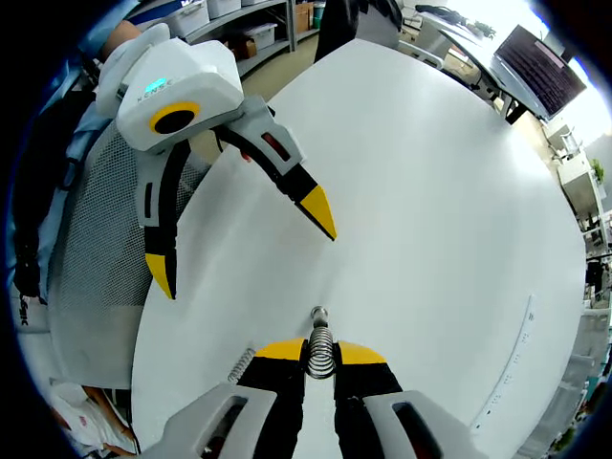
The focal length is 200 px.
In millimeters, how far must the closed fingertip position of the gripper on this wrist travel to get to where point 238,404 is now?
83

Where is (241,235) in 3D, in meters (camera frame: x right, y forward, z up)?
(-0.085, 0.219, 0.009)

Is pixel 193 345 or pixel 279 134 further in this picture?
pixel 193 345

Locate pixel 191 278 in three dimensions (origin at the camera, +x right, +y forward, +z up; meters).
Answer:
(-0.150, 0.209, -0.042)

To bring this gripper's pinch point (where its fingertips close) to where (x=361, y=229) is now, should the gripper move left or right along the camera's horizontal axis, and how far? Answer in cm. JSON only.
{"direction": "right", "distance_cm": 4.7}

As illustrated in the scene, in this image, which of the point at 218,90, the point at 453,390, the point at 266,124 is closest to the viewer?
the point at 218,90

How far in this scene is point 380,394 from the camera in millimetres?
56

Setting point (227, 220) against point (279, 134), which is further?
point (227, 220)

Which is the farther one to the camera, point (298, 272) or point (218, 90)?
point (298, 272)

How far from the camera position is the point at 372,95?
0.264m

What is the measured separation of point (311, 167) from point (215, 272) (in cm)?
16.8

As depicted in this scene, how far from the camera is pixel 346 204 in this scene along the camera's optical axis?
227 millimetres

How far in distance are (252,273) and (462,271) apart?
0.261 meters

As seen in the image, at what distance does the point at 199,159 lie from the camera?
224 mm

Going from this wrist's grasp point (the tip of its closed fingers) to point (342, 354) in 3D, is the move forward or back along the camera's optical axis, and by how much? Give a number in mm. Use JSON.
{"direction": "back", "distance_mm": 37}

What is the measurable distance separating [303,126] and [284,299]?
0.740ft

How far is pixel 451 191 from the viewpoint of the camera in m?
0.234

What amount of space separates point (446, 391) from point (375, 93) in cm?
48.1

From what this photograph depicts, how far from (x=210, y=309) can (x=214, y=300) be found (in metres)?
0.012

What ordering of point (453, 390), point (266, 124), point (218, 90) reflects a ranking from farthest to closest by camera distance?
point (453, 390) > point (266, 124) > point (218, 90)

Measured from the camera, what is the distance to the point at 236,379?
188 mm

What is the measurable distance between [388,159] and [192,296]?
30.3cm

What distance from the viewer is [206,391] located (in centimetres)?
18.3

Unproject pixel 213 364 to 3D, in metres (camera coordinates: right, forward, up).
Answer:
(-0.125, 0.191, -0.147)

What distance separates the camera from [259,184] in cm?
23.0

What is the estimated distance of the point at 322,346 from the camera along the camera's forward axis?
0.100 metres

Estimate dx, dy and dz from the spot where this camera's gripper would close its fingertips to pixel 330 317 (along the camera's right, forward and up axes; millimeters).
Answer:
(11, 79, -17)
